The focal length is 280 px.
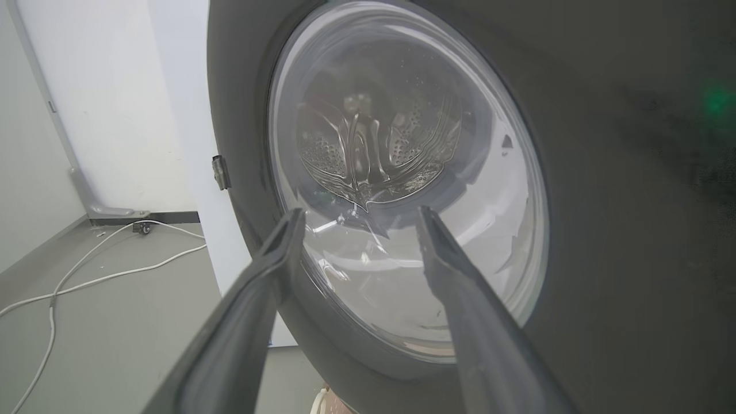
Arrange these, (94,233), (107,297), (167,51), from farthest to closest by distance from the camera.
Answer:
(94,233) > (107,297) > (167,51)

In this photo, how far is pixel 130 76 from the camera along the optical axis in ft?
2.797

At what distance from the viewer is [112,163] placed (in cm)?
96.8

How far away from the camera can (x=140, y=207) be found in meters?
1.055

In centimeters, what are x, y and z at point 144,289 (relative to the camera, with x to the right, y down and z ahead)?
(-64.7, 26.8, 79.9)

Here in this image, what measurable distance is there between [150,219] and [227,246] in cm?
82.7

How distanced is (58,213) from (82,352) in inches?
22.35

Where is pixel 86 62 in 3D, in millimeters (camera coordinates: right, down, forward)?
(-861, -416, 820)

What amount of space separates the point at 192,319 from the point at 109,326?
0.207 metres

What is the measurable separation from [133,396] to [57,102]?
0.947 m

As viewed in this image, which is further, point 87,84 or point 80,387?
point 87,84

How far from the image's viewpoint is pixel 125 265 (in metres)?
0.884

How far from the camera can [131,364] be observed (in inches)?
23.48

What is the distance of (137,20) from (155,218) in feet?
2.232

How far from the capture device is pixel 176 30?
336mm

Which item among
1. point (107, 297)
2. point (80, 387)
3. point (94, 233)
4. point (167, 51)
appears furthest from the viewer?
point (94, 233)

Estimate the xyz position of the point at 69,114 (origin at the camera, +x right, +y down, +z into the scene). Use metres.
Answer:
(-0.979, -0.275, 0.880)

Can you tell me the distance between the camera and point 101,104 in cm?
87.8

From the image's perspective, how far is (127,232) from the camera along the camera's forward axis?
1.046 meters

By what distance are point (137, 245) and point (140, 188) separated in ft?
0.690

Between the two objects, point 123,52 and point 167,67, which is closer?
point 167,67

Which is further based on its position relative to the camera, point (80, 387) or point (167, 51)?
point (80, 387)

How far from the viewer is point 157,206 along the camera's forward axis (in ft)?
3.484
